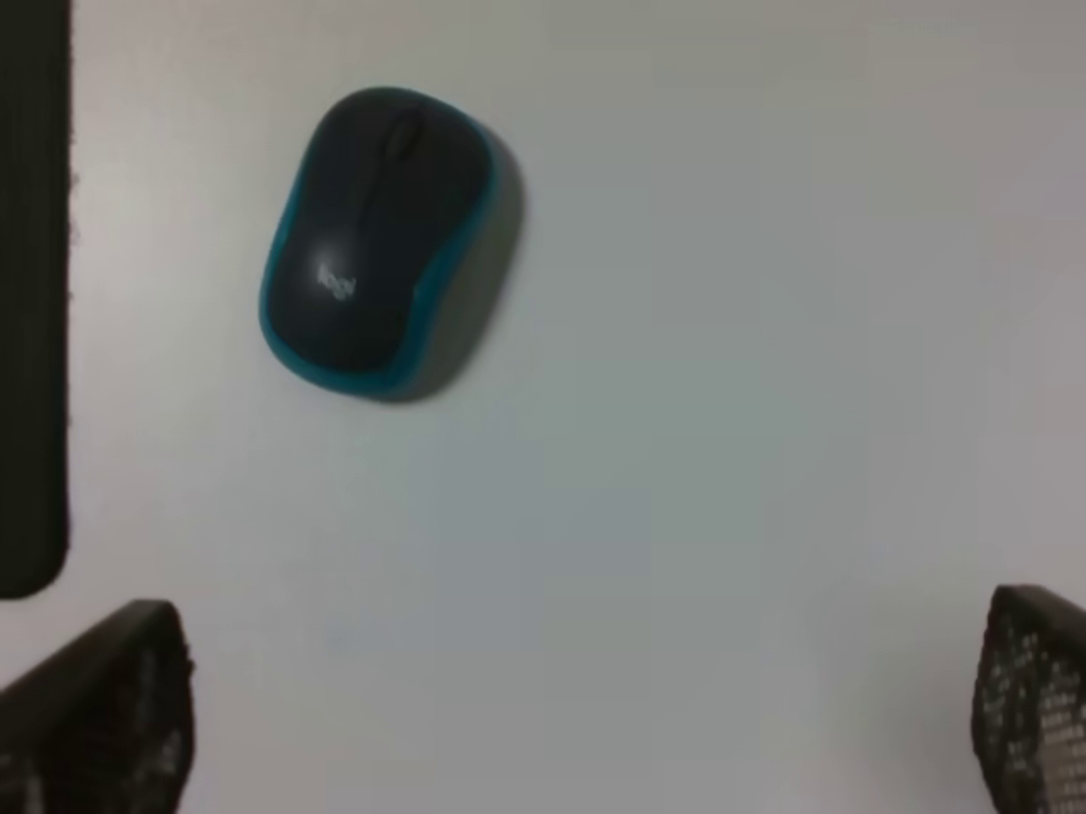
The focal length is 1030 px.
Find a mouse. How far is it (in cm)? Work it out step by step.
Position in the image: (391, 202)
Edges: (308, 378), (436, 99)
Apparent size = sqrt((436 - 308)^2 + (378 - 99)^2) = 307 px
True size ≈ 9.7 cm
Depth = focal length * true size / apparent size = 1030 * 9.7 / 307 = 32.5 cm
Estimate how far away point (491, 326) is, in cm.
34.9
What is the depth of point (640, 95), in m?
0.35
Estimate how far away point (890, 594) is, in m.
0.34
